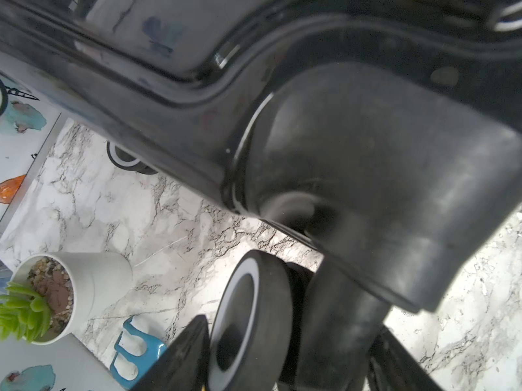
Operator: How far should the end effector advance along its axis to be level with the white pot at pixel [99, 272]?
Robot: Approximately 5.3 inches.
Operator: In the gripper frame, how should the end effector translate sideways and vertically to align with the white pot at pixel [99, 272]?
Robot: 8.5 inches to the left, 4.1 inches down.
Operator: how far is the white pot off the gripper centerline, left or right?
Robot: 8.5 inches to the left.
